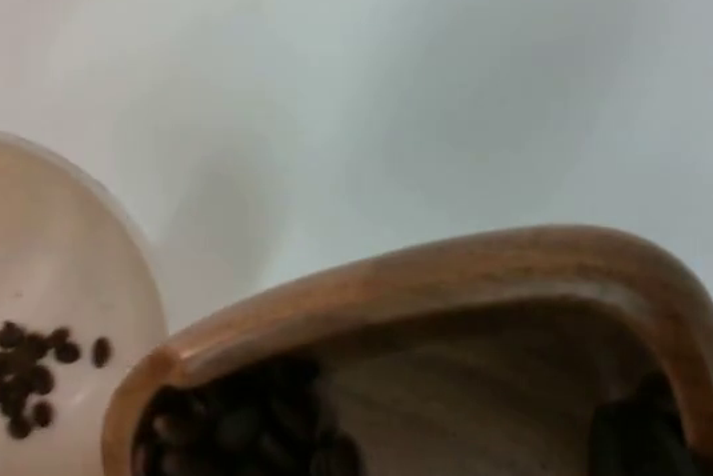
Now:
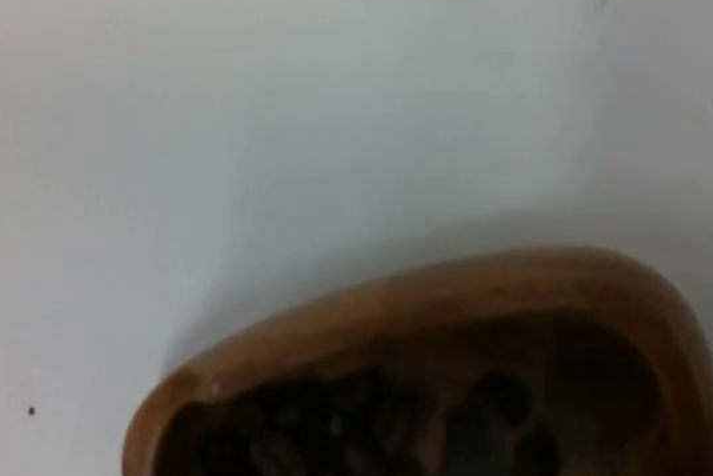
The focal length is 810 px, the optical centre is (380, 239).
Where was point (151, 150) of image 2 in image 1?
[424, 219]
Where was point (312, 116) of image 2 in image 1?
[490, 224]
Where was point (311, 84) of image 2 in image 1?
[493, 212]
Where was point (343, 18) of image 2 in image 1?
[512, 191]
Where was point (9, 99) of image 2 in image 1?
[374, 184]
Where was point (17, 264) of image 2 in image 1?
[359, 247]
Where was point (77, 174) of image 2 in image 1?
[393, 220]
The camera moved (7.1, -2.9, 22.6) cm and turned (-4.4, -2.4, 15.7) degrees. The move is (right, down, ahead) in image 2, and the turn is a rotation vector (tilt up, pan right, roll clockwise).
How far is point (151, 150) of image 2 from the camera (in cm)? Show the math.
Match in image 1: (424, 219)
Lens distortion: small
Corrected for the turn = (424, 219) rotated by (4.4, 2.4, -15.7) degrees = (442, 141)
Shift in x = 442 - 151 = 291 px
Pixels from centre = 442 - 380 = 62 px
Depth = (focal length * move right - pixels from centre * move ahead) / shift = (810 * 7.1 - 62 * 22.6) / 291 = (5751 - 1401.2) / 291 = 4349.8 / 291 = 14.9 cm
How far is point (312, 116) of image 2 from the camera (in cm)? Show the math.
Match in image 1: (490, 224)
Lens distortion: small
Corrected for the turn = (490, 224) rotated by (4.4, 2.4, -15.7) degrees = (508, 128)
Shift in x = 508 - 312 = 196 px
Pixels from centre = 508 - 380 = 128 px
Depth = (focal length * move right - pixels from centre * move ahead) / shift = (810 * 7.1 - 128 * 22.6) / 196 = (5751 - 2892.8) / 196 = 2858.2 / 196 = 14.6 cm
